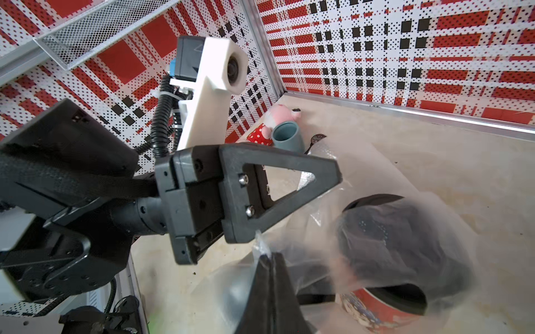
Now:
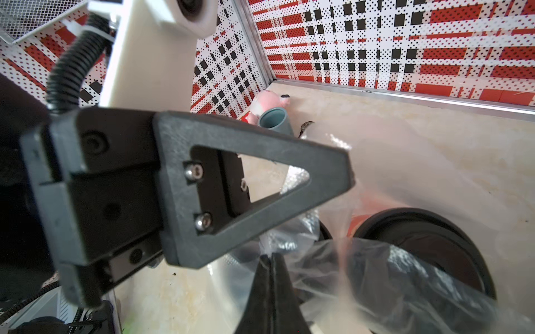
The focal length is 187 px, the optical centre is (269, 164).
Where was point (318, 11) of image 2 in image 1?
[328, 32]
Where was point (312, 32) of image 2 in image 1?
[322, 51]
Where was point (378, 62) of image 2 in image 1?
[384, 79]
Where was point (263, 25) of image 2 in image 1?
[276, 42]
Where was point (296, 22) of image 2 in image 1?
[307, 42]
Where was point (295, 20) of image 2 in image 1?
[307, 39]
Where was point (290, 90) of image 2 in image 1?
[300, 102]
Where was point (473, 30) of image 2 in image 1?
[473, 55]
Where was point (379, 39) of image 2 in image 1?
[385, 59]
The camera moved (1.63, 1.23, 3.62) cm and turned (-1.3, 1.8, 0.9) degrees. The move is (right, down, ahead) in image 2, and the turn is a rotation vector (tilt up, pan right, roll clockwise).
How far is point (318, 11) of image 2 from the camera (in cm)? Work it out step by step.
Same point in image 1: (328, 32)
Lens distortion: small, but non-square pixels can throw off triangulation
Depth ≈ 48.0 cm
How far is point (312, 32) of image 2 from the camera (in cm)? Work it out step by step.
Same point in image 1: (322, 51)
Lens distortion: small, but non-square pixels can throw off triangulation
Depth ≈ 53.2 cm
